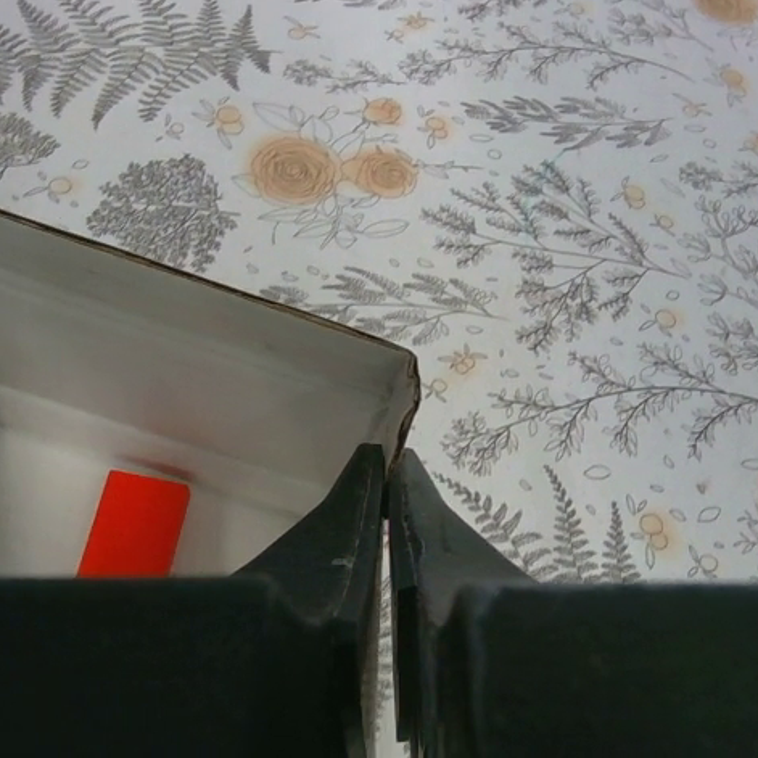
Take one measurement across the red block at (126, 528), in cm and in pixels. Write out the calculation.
Physical size ≈ 2.5 cm
Edge pixels: (95, 520), (176, 542)
Size in pixels = sqrt((176 - 95)^2 + (542 - 520)^2) = 84 px
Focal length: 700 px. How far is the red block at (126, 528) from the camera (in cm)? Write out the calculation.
Distance from the camera = focal length * physical size / size in pixels = 700 * 2.5 / 84 = 20.8 cm
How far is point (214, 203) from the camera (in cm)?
29.8
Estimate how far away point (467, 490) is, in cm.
25.6
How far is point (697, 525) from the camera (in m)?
0.262
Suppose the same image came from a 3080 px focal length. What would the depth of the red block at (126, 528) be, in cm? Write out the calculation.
Distance from the camera = focal length * physical size / size in pixels = 3080 * 2.5 / 84 = 91.7 cm
